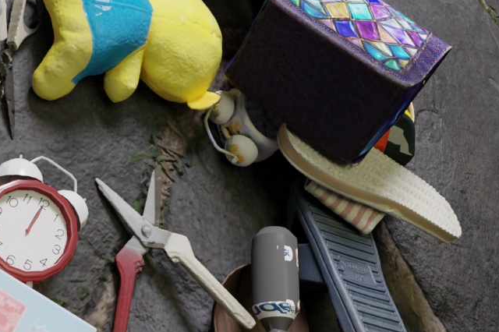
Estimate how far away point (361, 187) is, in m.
0.777
